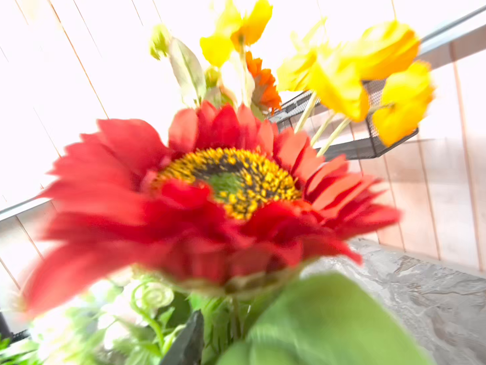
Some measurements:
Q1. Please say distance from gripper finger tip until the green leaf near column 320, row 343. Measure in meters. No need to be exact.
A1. 0.04 m

